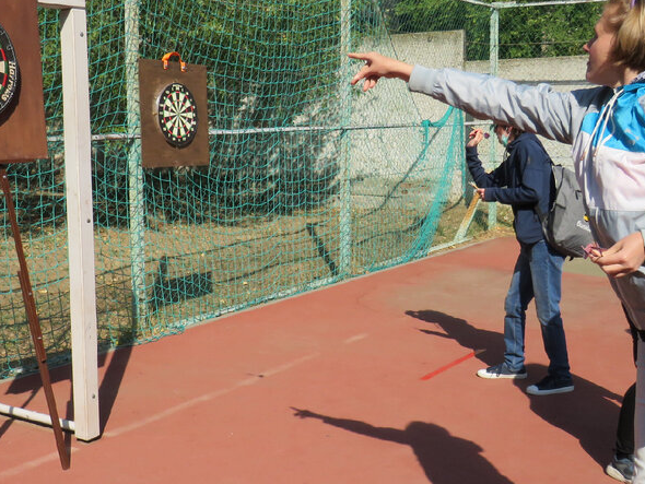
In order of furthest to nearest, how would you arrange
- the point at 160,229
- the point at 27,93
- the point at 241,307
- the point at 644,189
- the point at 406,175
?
the point at 406,175 > the point at 160,229 > the point at 241,307 > the point at 27,93 > the point at 644,189

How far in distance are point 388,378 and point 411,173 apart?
22.1 ft

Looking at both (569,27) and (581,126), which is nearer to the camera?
(581,126)

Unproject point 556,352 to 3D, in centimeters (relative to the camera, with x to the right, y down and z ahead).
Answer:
(143, 68, 530)

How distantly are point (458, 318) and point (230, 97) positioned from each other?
493cm

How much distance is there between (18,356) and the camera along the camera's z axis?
5847 millimetres

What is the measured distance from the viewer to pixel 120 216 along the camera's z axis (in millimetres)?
11256

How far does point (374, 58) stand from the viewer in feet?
9.32

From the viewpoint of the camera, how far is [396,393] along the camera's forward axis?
5.27 meters

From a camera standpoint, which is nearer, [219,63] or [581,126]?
[581,126]

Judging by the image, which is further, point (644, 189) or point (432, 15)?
point (432, 15)

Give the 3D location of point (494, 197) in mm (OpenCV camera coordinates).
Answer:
(1041, -273, 5216)

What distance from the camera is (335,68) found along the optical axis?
10.4 metres

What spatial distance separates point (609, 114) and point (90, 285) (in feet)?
9.52

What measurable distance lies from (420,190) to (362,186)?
2.68ft

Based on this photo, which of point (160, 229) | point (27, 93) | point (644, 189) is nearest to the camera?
point (644, 189)

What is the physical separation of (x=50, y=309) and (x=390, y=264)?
3899mm

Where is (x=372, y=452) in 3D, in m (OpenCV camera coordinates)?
(0.25, 1.07, 4.36)

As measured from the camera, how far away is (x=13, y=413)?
15.4 ft

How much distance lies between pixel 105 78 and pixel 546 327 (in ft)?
17.6

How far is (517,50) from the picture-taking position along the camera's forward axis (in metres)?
13.4

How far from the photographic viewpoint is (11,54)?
3880 millimetres

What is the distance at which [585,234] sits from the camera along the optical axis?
3319mm
